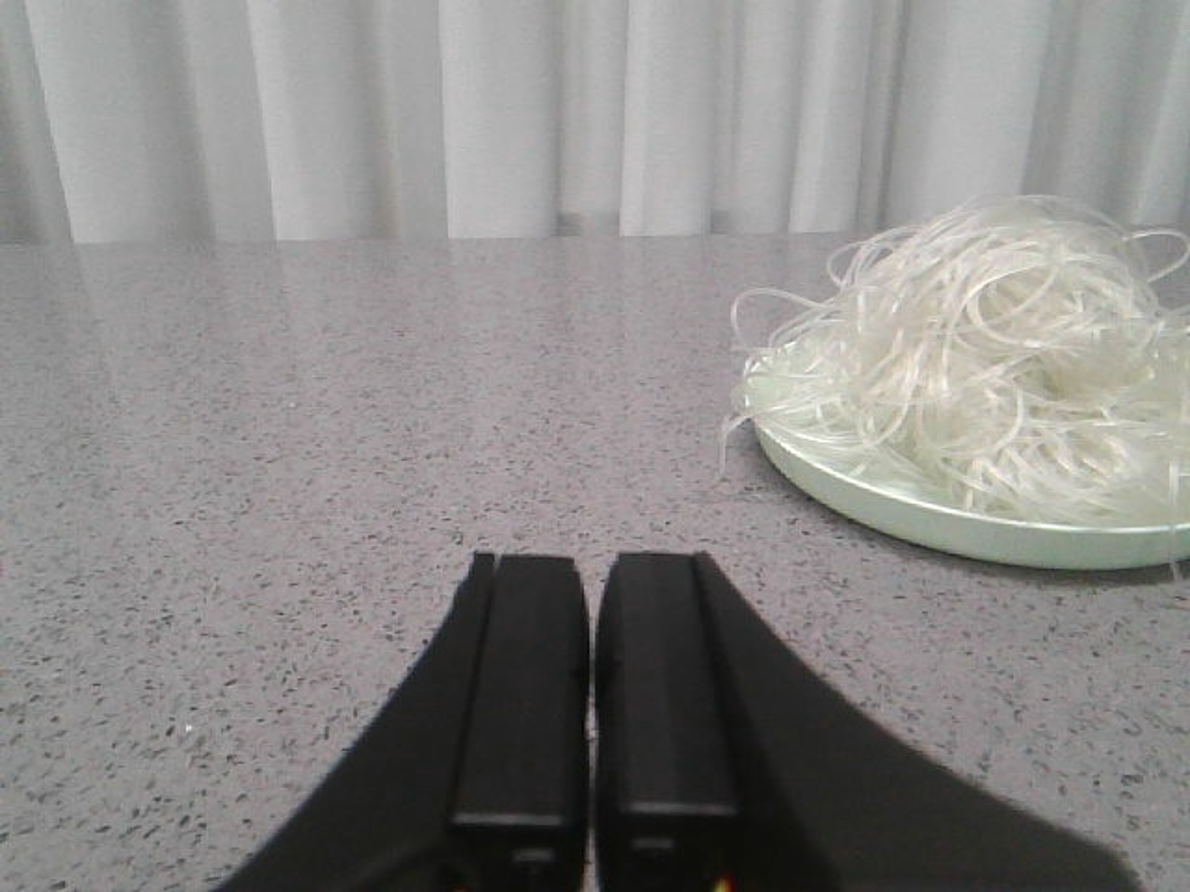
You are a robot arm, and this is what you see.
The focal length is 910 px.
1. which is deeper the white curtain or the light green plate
the white curtain
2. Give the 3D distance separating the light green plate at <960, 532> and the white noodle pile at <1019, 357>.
~6.1 centimetres
